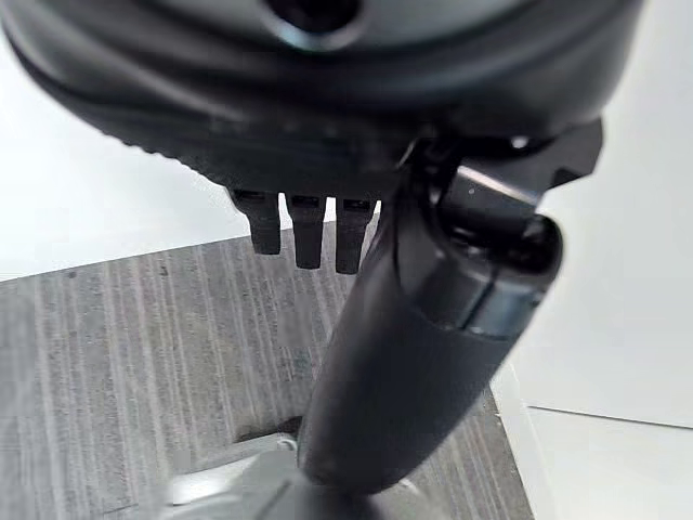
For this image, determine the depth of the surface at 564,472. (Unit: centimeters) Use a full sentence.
In camera coordinates, the surface at 564,472 has a depth of 50.8 cm.

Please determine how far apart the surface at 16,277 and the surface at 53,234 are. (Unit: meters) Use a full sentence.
The surface at 53,234 lies at a distance from the surface at 16,277 of about 0.164 m.

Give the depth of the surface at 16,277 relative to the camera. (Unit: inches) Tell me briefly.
The surface at 16,277 sits 22.0 in from the camera.

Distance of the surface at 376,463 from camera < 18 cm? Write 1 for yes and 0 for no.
1

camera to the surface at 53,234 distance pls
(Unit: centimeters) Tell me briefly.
The depth of the surface at 53,234 is 48.8 cm.

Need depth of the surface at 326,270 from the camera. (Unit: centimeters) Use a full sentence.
The distance between the lens and the surface at 326,270 is 64.1 cm.

